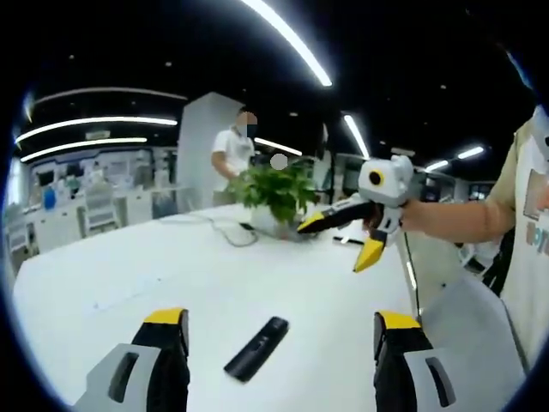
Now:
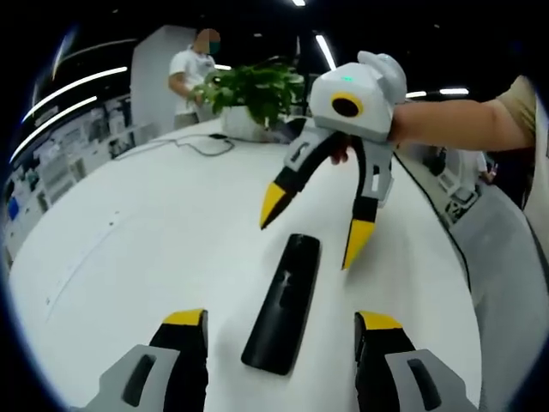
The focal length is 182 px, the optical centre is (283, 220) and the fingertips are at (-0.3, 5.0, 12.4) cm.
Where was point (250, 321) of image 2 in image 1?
[236, 354]
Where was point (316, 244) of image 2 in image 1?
[286, 324]
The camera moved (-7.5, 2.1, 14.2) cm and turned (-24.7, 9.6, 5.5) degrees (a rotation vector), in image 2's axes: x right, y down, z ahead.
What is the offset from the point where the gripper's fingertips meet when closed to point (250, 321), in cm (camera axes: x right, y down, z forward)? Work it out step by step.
In image 1: (236, 354)
Lens distortion: too large to triangulate
Depth by eye: about 14.4 cm
Right of the camera: about -3.0 cm
Down from the camera: about 9.1 cm
Offset = (right, down, depth) - fingertips = (-3.0, 9.1, 14.4) - (-0.3, 5.0, 12.4) = (-2.7, 4.1, 2.0) cm
Would the fingertips close on that exact spot? no
